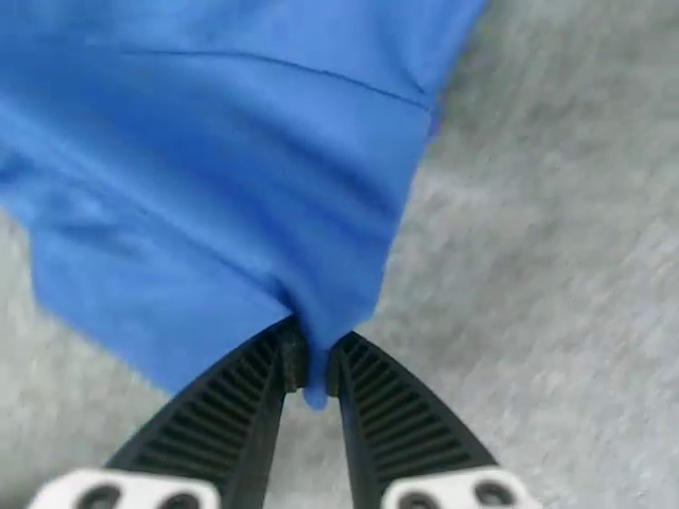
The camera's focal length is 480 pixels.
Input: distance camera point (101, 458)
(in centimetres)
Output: 26.4 centimetres
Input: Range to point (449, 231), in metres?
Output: 0.217 metres
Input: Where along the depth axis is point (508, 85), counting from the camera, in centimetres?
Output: 19.4 centimetres
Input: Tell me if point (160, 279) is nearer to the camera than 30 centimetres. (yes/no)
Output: yes
